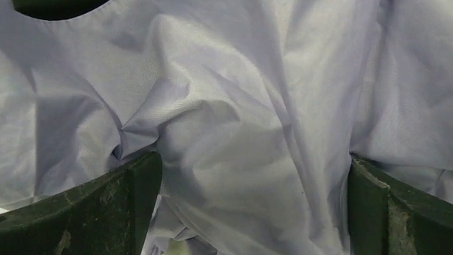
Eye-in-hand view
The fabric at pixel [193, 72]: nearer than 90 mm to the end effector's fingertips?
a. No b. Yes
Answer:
b.
